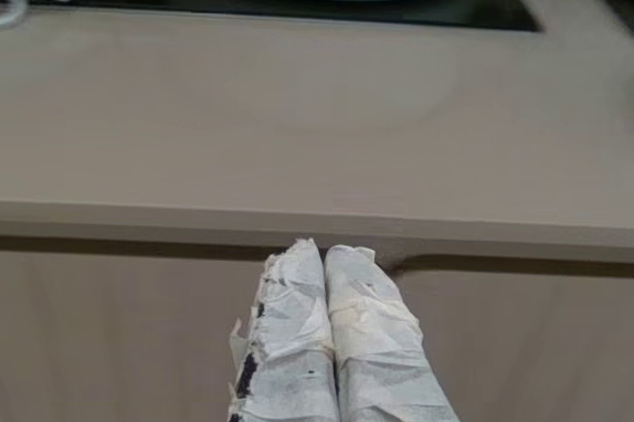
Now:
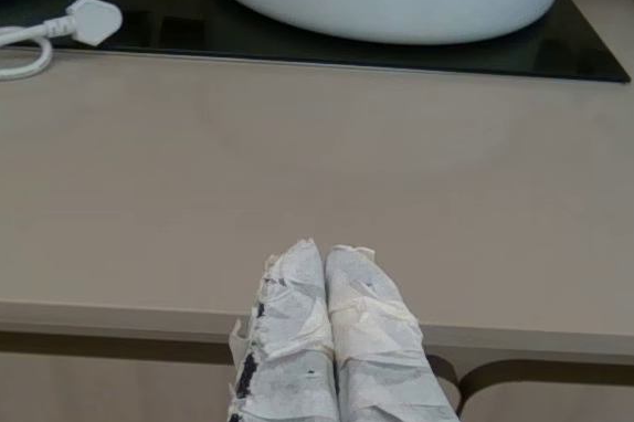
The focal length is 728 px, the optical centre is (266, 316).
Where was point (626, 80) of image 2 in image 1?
[542, 30]
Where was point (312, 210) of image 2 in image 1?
[254, 131]
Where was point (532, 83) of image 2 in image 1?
[458, 33]
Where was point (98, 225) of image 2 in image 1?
[66, 143]
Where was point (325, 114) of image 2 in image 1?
[270, 58]
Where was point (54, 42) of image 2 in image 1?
out of view
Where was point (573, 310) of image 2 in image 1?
[476, 206]
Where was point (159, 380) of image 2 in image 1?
[121, 275]
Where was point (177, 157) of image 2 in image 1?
[137, 91]
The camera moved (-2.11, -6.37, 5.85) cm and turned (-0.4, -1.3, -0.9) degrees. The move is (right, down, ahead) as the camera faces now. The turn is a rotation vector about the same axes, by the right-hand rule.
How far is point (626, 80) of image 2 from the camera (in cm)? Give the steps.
In image 1: (542, 30)
Lens distortion: small
With the camera's turn undone = (542, 30) rotated by (0.4, 1.3, 0.9) degrees = (566, 26)
Shift in x = 566 - 626 = -60 px
Pixels from centre = 566 - 266 = 300 px
Depth = (focal length × move right - pixels from centre × move ahead) / shift = (728 × (-2.11) - 300 × 5.85) / (-60) = (-1536.08 - 1755) / (-60) = -3291.08 / (-60) = 54.9 cm
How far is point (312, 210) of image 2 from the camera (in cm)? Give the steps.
In image 1: (254, 131)
Lens distortion: small
With the camera's turn undone = (254, 131) rotated by (0.4, 1.3, 0.9) degrees = (273, 126)
Shift in y = 126 - 210 = -84 px
Pixels from centre = 126 - 316 = -190 px
Depth = (focal length × move down - pixels from centre × move ahead) / shift = (728 × (-6.37) - (-190) × 5.85) / (-84) = (-4637.36 - (-1111.5)) / (-84) = -3525.86 / (-84) = 42.0 cm
